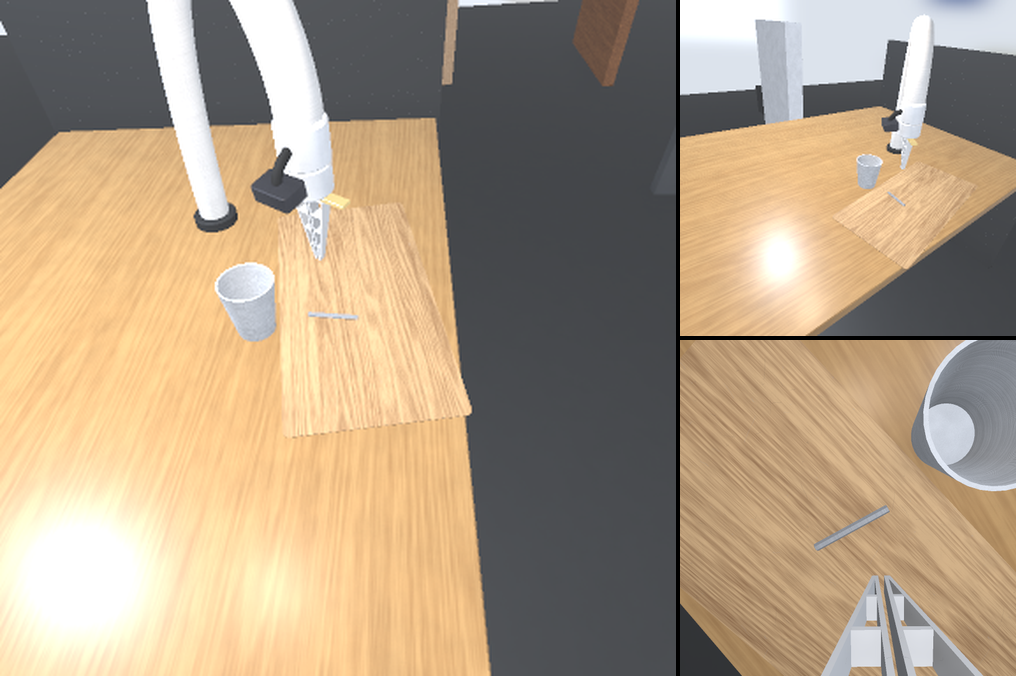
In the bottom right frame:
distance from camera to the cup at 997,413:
19.9 cm.
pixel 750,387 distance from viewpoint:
24.2 cm.
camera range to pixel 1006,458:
18.2 cm.
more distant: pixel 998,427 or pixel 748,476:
Pixel 748,476.
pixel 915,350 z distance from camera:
23.1 cm.
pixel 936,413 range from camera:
23.4 cm.
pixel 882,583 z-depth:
26.7 cm.
